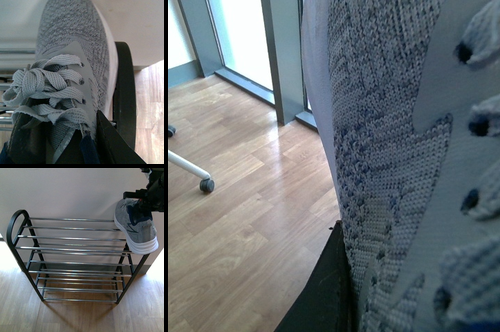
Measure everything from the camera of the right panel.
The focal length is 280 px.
In this image, the depth of the point at (x=416, y=185) is roughly 6 cm.
In this image, the depth of the caster at (x=207, y=185) is roughly 104 cm.
In this image, the depth of the point at (x=245, y=143) is roughly 129 cm.
In this image, the depth of the point at (x=312, y=275) is roughly 7 cm.
In this image, the depth of the point at (x=185, y=258) is roughly 84 cm.
In this image, the depth of the point at (x=370, y=190) is roughly 8 cm.
